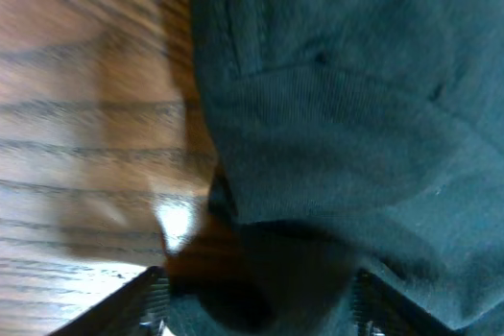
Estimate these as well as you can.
[INFO] tool tip to the black garment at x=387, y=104: 6.3 cm
